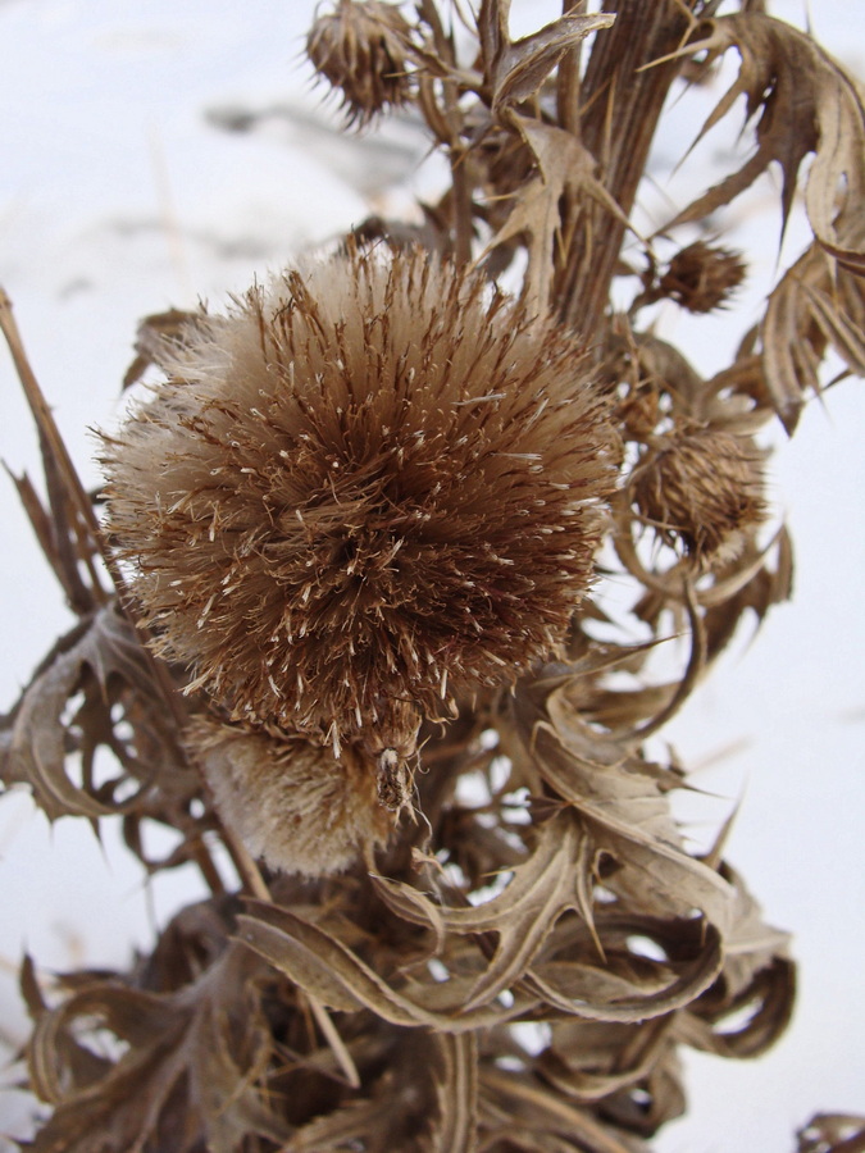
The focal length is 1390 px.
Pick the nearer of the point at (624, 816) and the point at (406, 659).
point at (406, 659)
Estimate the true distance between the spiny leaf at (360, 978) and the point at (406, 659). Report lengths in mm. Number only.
42
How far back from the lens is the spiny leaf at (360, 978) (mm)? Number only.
156
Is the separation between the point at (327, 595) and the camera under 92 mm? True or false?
False
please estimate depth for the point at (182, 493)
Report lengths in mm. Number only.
139
